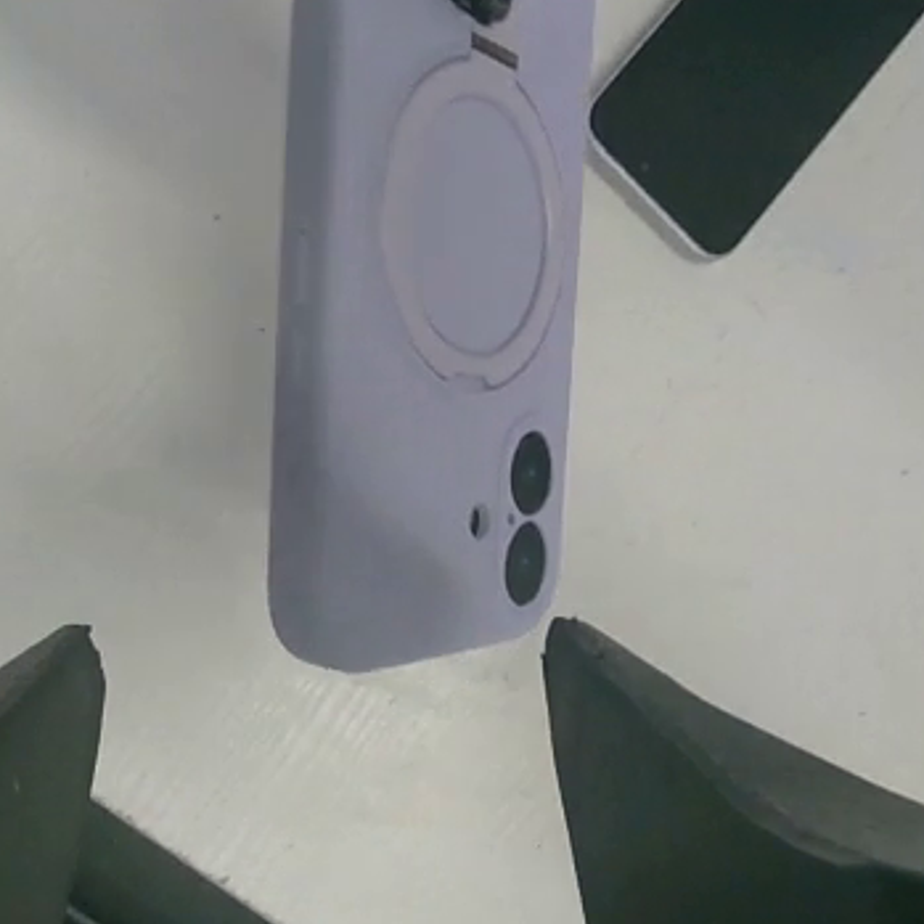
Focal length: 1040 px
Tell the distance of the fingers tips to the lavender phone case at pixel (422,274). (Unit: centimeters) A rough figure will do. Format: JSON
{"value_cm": 7}

